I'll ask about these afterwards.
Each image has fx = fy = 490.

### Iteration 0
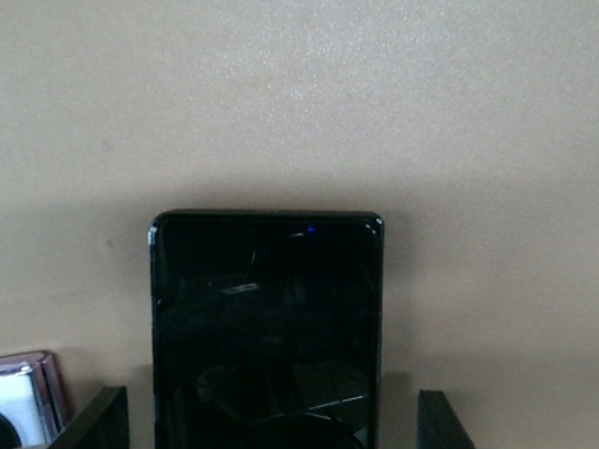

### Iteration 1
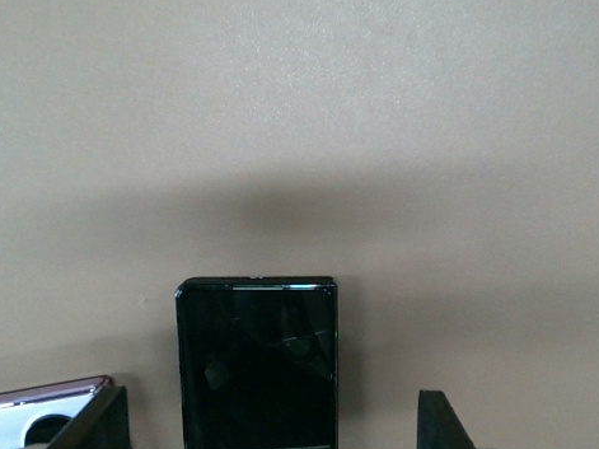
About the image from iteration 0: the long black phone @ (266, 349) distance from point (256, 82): 8.2 cm
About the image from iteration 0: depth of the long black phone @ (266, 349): 15.1 cm
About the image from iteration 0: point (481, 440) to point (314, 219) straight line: 9.7 cm
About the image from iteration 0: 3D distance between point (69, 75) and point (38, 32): 1.6 cm
